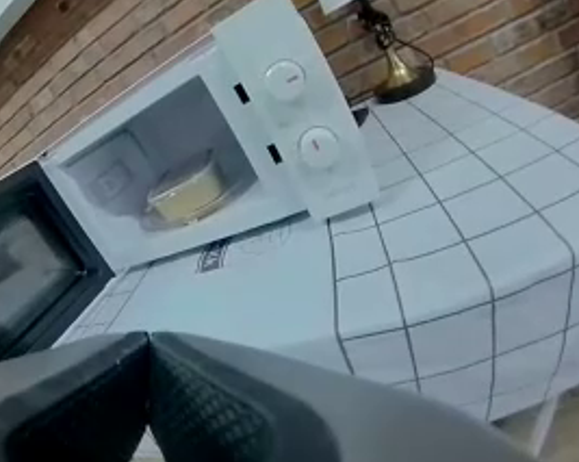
> dist the surface at (33, 144) to the surface at (371, 66)?
1.06 metres
> What's farther from the viewpoint: the surface at (70, 33) or the surface at (33, 144)?
the surface at (33, 144)
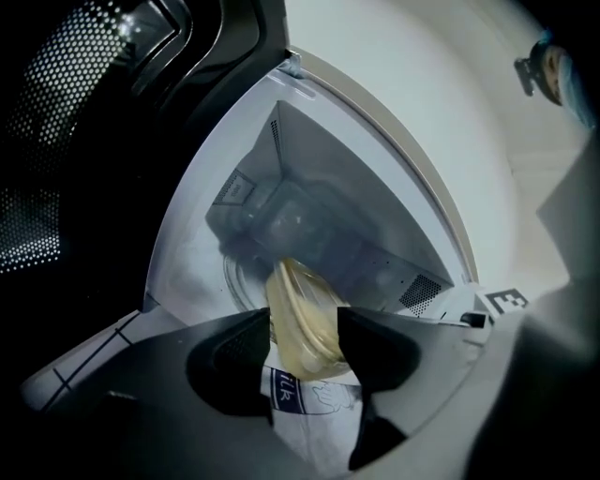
> dist the surface at (178, 280) to the surface at (209, 189)?
0.09 metres
> What's farther from the viewpoint: the surface at (230, 120) or the surface at (209, 189)?
the surface at (209, 189)
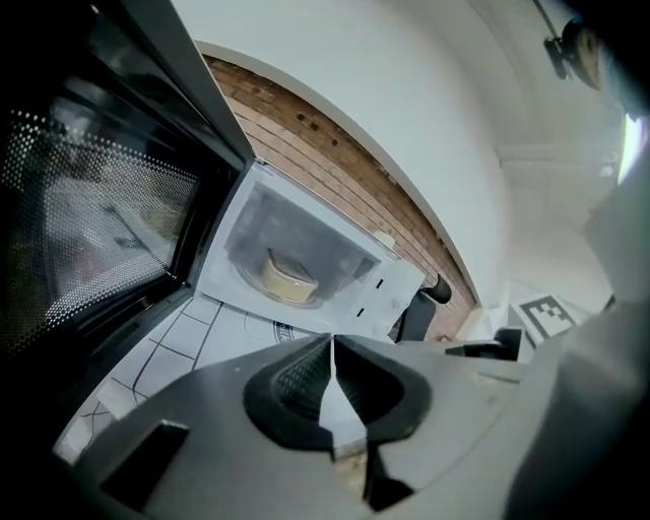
> dist the surface at (400, 184) to the surface at (456, 306)?
1.80 metres
> What's farther from the viewpoint: the surface at (303, 348) or the surface at (456, 306)?
the surface at (456, 306)
